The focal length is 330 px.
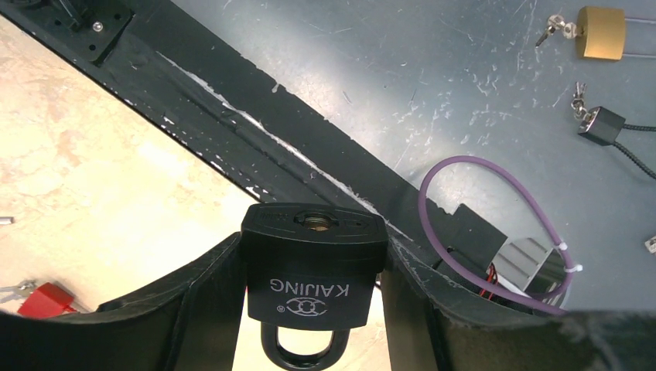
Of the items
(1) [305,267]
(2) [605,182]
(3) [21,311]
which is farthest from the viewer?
(2) [605,182]

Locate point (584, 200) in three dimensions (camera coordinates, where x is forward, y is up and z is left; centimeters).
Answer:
(37.5, -1.4, -28.7)

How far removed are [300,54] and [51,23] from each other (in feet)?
0.824

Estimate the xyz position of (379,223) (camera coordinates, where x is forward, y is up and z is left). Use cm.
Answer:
(13.4, -1.4, -1.9)

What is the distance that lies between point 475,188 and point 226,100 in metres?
0.284

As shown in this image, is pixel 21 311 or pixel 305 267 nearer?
pixel 305 267

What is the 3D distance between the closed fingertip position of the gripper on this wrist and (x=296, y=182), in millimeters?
210

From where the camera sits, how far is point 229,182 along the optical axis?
35.2 cm

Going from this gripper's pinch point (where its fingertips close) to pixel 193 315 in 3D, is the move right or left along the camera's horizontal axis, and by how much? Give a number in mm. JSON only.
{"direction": "left", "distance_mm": 26}

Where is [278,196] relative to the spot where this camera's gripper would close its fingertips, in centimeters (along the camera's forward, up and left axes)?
(20.5, 1.5, 5.0)

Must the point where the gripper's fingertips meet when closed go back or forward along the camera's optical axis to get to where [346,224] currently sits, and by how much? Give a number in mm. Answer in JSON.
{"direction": "back", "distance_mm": 19}

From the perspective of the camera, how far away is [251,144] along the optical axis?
351 mm

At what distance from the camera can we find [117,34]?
0.335 metres

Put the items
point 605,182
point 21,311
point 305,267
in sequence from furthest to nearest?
point 605,182, point 21,311, point 305,267

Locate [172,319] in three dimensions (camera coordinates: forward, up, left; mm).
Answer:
(70, -28, 34)

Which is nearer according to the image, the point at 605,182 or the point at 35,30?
the point at 35,30

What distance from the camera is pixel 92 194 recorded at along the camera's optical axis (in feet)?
1.118

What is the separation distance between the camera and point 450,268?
1.192 feet

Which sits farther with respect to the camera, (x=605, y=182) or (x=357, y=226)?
(x=605, y=182)

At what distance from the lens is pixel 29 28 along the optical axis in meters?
0.334

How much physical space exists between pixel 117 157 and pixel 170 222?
8.7 cm

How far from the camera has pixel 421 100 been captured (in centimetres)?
36.2

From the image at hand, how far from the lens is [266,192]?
13.86 inches

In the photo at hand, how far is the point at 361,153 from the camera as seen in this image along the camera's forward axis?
0.356 meters

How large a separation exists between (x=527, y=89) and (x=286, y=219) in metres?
0.361

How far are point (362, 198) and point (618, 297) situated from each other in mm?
320

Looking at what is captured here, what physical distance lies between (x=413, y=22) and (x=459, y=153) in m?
0.152
